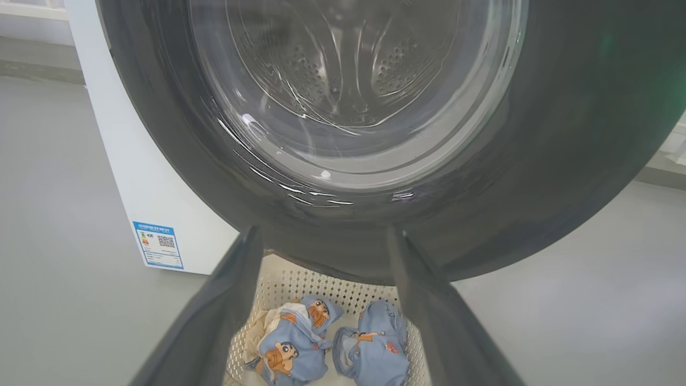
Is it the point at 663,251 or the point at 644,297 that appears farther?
the point at 663,251

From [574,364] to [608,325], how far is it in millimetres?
175

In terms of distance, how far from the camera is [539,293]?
709 mm

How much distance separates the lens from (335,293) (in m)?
0.548

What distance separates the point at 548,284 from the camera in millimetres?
735

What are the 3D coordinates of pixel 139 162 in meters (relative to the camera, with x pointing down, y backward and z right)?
(-0.043, -0.424, -0.284)

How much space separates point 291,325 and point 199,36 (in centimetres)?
38.2

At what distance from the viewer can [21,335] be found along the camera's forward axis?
445 mm

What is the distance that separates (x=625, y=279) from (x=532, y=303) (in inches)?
13.19

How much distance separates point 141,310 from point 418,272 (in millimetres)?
596

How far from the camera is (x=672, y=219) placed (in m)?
1.088

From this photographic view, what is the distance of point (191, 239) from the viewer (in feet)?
1.681

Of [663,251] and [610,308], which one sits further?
[663,251]

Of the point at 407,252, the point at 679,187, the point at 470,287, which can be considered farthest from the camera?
the point at 679,187

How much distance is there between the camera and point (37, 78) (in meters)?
1.115

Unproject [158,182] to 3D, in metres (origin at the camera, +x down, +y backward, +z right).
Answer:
(-0.015, -0.443, -0.268)

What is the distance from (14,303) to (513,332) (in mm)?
903

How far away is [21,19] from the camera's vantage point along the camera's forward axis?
1.146 meters

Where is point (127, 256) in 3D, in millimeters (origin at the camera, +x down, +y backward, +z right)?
(126, -597, -426)

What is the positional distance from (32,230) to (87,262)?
0.170 m

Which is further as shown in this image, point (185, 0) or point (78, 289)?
point (78, 289)

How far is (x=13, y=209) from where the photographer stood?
0.638m

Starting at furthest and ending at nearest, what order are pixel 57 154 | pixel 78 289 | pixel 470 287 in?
pixel 57 154
pixel 470 287
pixel 78 289
